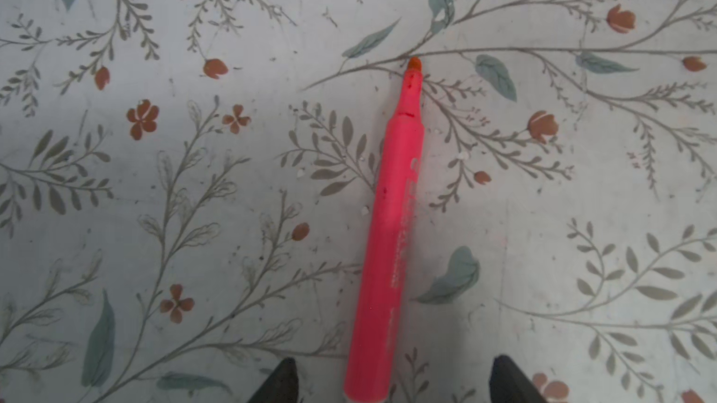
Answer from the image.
**Question:** How far must the fingertips go to be at the gripped pink-red pen at (372, 348)? Use a full sentence.
**Answer:** The distance separating the gripped pink-red pen at (372, 348) from the fingertips is 1.4 centimetres.

